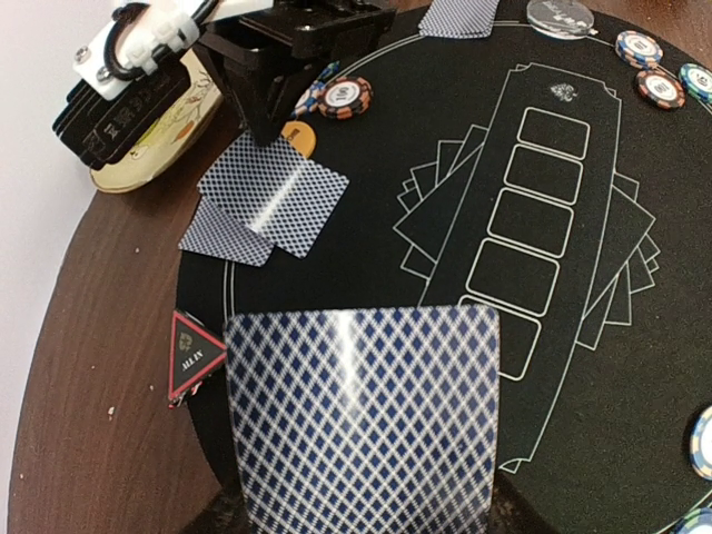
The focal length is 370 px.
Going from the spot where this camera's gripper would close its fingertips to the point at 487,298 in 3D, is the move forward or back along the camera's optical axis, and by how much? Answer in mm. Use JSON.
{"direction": "forward", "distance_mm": 99}

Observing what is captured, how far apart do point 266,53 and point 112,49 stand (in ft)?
0.210

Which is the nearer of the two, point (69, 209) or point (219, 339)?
point (219, 339)

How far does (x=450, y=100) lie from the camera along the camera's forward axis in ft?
0.794

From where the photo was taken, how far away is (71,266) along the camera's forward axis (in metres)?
0.316

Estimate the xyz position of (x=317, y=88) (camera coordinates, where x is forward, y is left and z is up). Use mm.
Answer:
(274, 39, 153)

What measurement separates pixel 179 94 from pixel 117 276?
9.19 inches

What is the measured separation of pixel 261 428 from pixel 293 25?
13.1 centimetres

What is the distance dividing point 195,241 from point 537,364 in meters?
0.241

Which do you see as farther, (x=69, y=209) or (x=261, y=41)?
(x=69, y=209)

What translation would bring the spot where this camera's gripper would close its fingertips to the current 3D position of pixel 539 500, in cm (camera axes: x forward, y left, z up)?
(5.8, -8.5, -5.7)

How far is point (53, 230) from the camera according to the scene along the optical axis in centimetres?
31.1

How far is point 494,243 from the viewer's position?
7.91 inches

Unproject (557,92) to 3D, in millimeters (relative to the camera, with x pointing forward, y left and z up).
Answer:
(221, -137, 132)

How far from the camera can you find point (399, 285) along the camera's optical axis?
20.8cm

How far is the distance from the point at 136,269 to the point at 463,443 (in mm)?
304

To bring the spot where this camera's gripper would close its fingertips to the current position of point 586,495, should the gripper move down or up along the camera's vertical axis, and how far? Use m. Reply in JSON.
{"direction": "down", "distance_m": 0.056}

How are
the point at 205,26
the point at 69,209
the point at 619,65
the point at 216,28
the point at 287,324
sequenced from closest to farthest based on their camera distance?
1. the point at 287,324
2. the point at 205,26
3. the point at 216,28
4. the point at 619,65
5. the point at 69,209

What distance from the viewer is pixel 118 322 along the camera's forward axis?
10.50 inches

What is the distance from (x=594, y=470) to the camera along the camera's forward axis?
14.7 centimetres

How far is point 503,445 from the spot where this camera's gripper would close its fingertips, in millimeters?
104

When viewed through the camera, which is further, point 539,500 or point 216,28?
point 539,500

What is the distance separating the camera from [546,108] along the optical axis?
0.219m

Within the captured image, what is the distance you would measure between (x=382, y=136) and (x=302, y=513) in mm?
234

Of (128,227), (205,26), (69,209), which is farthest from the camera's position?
(69,209)

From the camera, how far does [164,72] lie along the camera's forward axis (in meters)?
0.108

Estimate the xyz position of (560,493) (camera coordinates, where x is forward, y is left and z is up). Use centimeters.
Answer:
(14.9, -9.7, -10.7)
